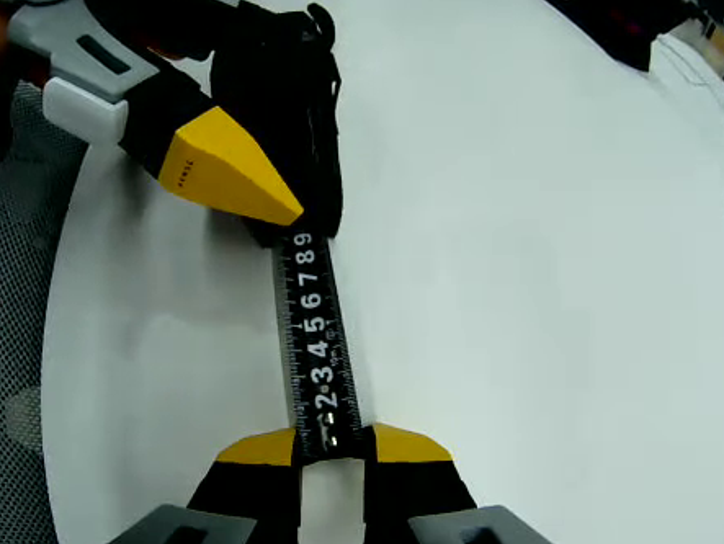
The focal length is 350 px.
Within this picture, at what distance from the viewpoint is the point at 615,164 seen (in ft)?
0.61

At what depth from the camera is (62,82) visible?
6.7cm

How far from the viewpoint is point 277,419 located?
130 millimetres

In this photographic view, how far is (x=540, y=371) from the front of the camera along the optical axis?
13.8 centimetres

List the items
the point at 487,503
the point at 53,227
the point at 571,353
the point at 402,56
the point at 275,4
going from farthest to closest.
the point at 275,4 → the point at 402,56 → the point at 53,227 → the point at 571,353 → the point at 487,503

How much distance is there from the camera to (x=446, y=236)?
162 mm

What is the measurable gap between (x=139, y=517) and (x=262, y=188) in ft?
0.52

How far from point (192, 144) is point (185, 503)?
0.479ft

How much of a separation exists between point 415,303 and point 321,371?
0.177 feet

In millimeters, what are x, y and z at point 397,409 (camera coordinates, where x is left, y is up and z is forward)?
(-15, -56, 133)

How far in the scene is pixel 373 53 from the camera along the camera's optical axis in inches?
9.11

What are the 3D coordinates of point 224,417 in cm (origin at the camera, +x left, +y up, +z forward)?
(5.6, -6.2, 12.8)

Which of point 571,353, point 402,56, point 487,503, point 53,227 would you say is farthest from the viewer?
point 402,56

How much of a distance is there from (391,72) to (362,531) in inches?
10.65

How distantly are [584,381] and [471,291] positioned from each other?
0.07 metres

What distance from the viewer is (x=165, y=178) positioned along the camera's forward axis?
0.10 metres

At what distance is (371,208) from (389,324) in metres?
0.06

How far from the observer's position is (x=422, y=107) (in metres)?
0.20

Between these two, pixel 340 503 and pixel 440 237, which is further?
pixel 440 237

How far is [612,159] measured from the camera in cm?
18.7

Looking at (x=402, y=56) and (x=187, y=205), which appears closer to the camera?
(x=187, y=205)

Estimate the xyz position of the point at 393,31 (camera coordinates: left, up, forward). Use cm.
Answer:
(-3.2, 20.8, 24.8)

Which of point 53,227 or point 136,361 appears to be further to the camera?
point 53,227
